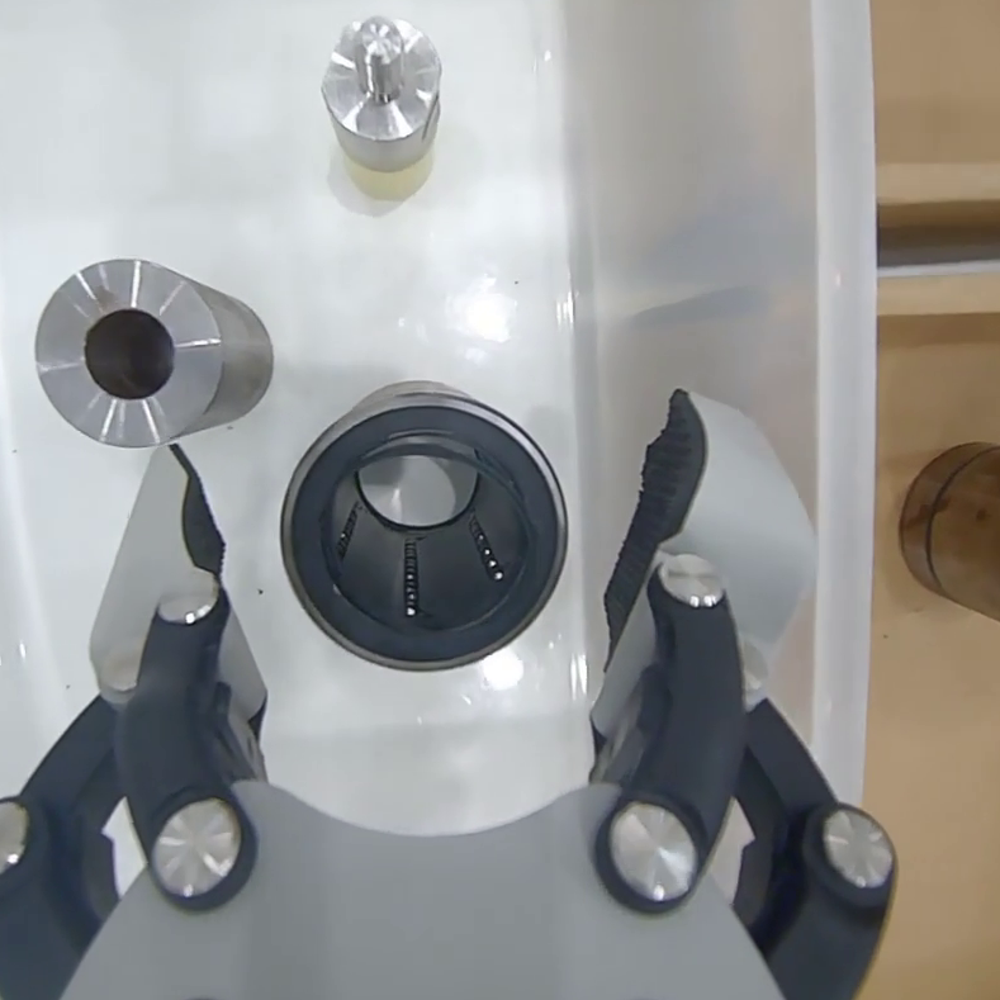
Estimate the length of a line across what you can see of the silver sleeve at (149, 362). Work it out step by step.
Real size ≈ 3.7 cm
Endpoints: (113, 445), (186, 278)
Size in pixels = sqrt((186 - 113)^2 + (445 - 278)^2) = 182 px
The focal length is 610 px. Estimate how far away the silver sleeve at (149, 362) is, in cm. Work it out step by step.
Distance = focal length * real size / size in pixels = 610 * 3.7 / 182 = 12.4 cm
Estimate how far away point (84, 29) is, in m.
0.159
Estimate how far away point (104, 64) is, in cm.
16.1
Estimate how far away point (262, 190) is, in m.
0.167
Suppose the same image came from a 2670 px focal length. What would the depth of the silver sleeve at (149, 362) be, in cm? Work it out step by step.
Distance = focal length * real size / size in pixels = 2670 * 3.7 / 182 = 54.3 cm
